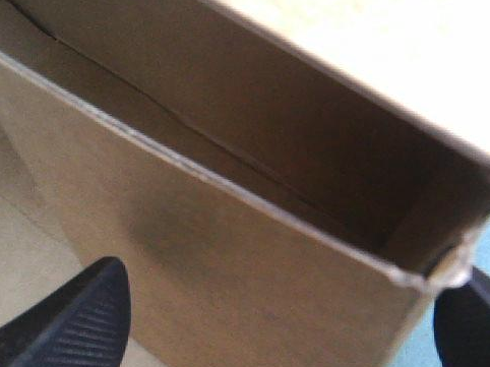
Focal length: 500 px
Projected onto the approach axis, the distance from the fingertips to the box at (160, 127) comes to 18 cm.
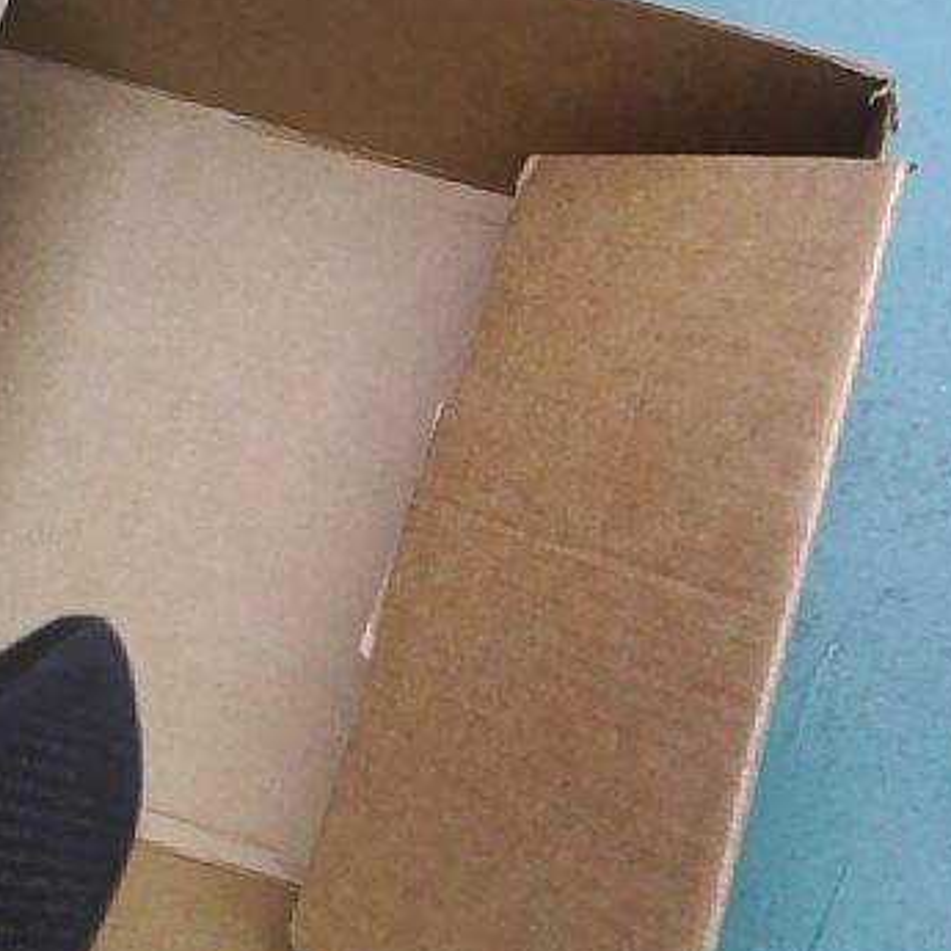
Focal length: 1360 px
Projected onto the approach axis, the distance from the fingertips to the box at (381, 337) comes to 23 cm.
